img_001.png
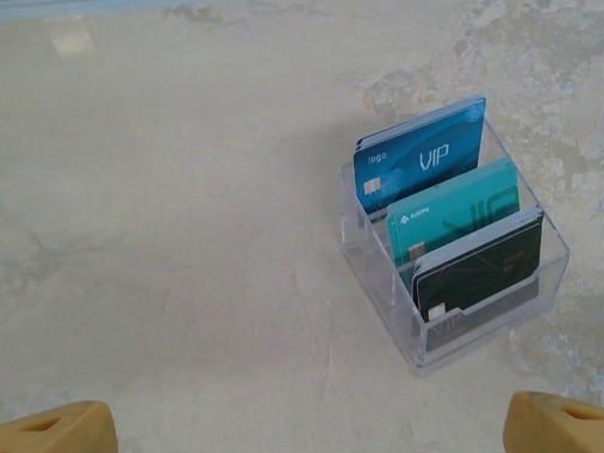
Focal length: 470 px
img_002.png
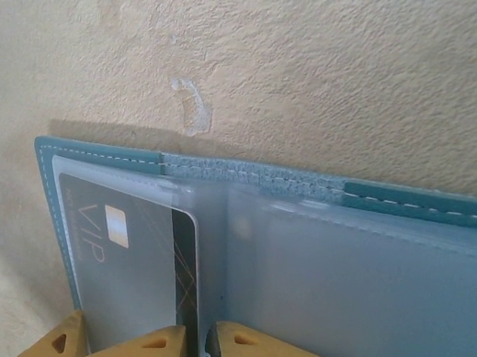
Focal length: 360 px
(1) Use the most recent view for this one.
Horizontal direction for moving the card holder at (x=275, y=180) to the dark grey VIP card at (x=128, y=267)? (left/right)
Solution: left
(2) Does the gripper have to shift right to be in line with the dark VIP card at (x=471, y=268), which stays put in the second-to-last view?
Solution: yes
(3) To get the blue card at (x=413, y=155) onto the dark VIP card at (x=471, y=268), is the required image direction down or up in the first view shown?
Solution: down
